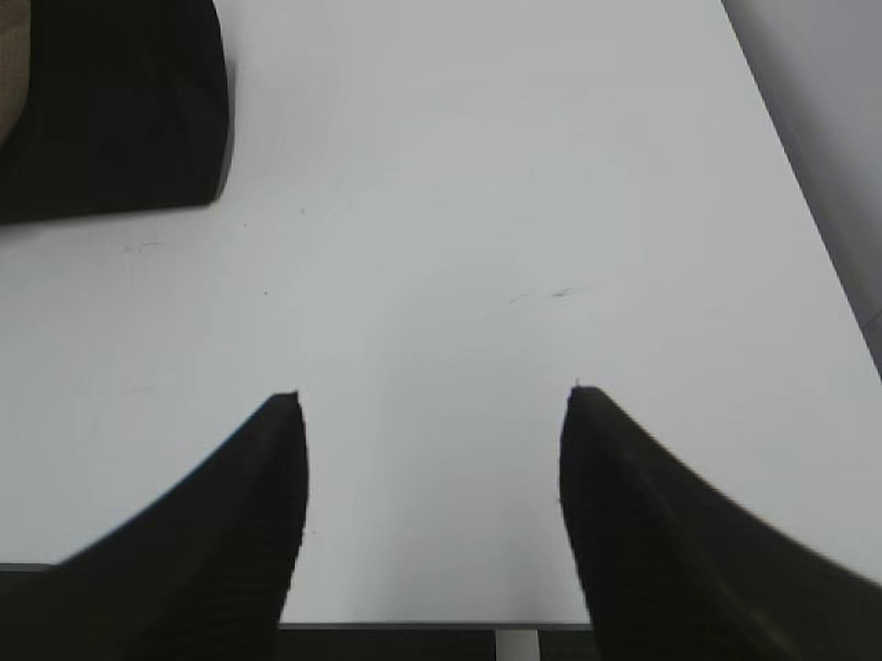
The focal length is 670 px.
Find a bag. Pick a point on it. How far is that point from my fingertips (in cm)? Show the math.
Where the fingertips would meet: at (437, 447), depth ≈ 12.1 cm
Bag: at (110, 110), depth ≈ 37.2 cm
Ahead = object depth − fingertip depth = 37.2 − 12.1 = 25.1 cm
Right of the fingertips ≈ -18.1 cm
Down from the fingertips ≈ -13.2 cm
Total distance = √(ahead² + right² + down²) = √(25.1² + (-18.1)² + (-13.2)²) = 33.6 cm
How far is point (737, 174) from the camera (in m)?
0.459
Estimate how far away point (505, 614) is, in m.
0.310
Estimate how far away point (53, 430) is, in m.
0.350
